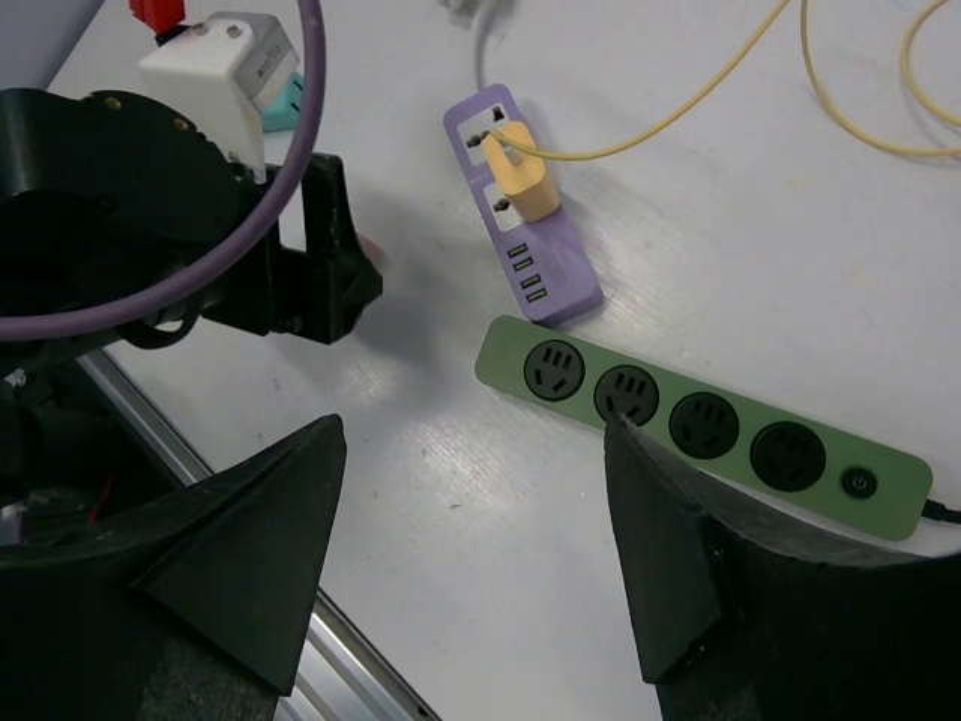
Could you work out how far sideways the hand must move to line up with the green power strip at (843, 476)? Roughly is fine. Reply in plain English.
=> Measured left/right from the fingertips, the green power strip at (843, 476) sits 7 inches to the right.
Give the straight-line distance between the yellow plug and the tool tip. Roughly is fine. Reply in plain English.
=> The yellow plug sits 8 inches from the gripper's fingertips.
Question for the scene: gripper goes 13 inches ahead in its facing direction — is the purple power strip at (548, 271) still beyond it?
=> nope
Does the purple power strip at (548, 271) sit on the left-hand side of the gripper in this picture?
=> nope
